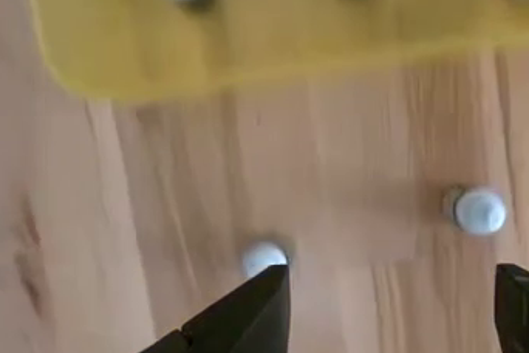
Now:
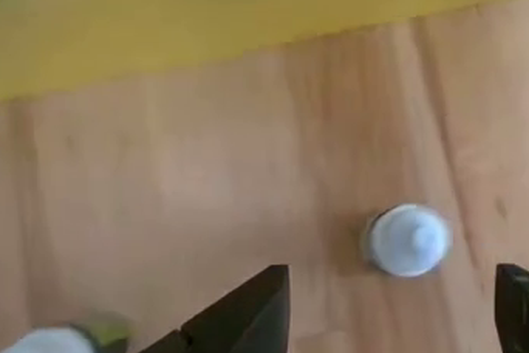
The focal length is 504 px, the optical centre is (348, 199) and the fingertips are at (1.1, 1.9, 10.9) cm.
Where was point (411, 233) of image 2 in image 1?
[484, 213]
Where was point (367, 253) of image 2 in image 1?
[446, 209]
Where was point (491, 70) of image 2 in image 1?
out of view
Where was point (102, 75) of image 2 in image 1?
[284, 81]
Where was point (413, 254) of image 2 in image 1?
[482, 223]
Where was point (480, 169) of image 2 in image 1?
[528, 159]
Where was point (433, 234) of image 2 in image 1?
[498, 215]
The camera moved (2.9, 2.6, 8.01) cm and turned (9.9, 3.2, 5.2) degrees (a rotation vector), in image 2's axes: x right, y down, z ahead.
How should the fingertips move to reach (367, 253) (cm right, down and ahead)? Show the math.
Same point in image 1: (446, 209)
Lens distortion: small
With the camera's turn undone = (446, 209) rotated by (-9.9, -3.2, -5.2) degrees = (423, 289)
Disparity in x = 423 − 367 = 56 px
Pixels from centre = 423 − 348 = 75 px
Depth = (focal length × move right − pixels from centre × move ahead) ÷ disparity = (504 × 2.9 − 75 × 8.01) ÷ 56 = (1461.6 − 600.75) ÷ 56 = 860.85 ÷ 56 = 15.4 cm
Right of the camera = (x − centre x) × depth ÷ focal length = (367 − 348) × 15.4 ÷ 504 = 0.6 cm
Down from the camera = (y − centre y) × depth ÷ focal length = (253 − 199) × 15.4 ÷ 504 = 1.7 cm
Offset = (right, down, depth) − fingertips = (0.6, 1.7, 15.4) − (1.1, 1.9, 10.9) = (-0.5, -0.2, 4.5) cm
Would the fingertips close on that exact spot? no
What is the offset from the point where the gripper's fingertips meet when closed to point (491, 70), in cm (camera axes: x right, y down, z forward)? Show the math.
Same point in image 1: out of view, so can't triangulate
Depth ≈ 16.5 cm
Right of the camera = (x − centre x) × depth ÷ focal length = (491 − 348) × 16.5 ÷ 504 = 4.7 cm
Down from the camera = (y − centre y) × depth ÷ focal length = (70 − 199) × 16.5 ÷ 504 = -4.2 cm
Offset = (right, down, depth) − fingertips = (4.7, -4.2, 16.5) − (1.1, 1.9, 10.9) = (3.6, -6.1, 5.6) cm
Would the fingertips close on that exact spot? no
